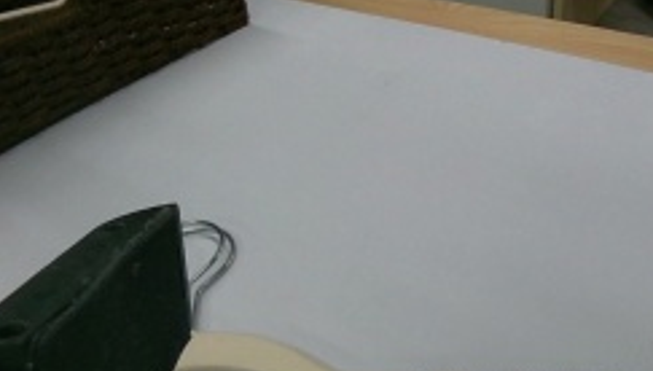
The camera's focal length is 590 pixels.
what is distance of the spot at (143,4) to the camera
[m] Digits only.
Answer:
0.476
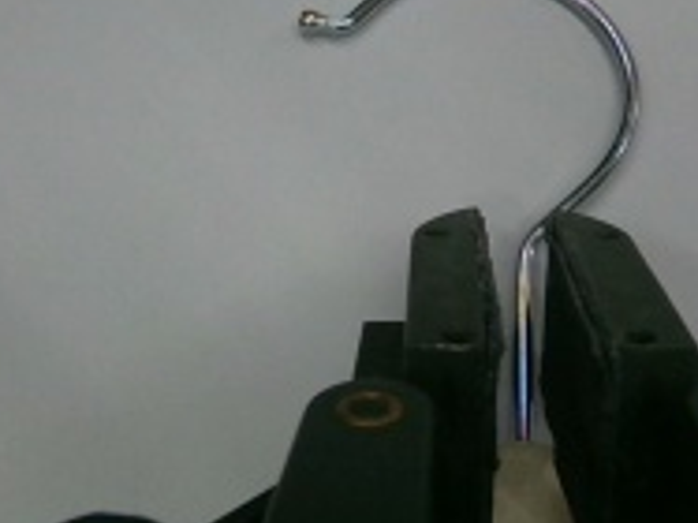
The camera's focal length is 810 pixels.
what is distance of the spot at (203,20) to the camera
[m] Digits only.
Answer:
0.131
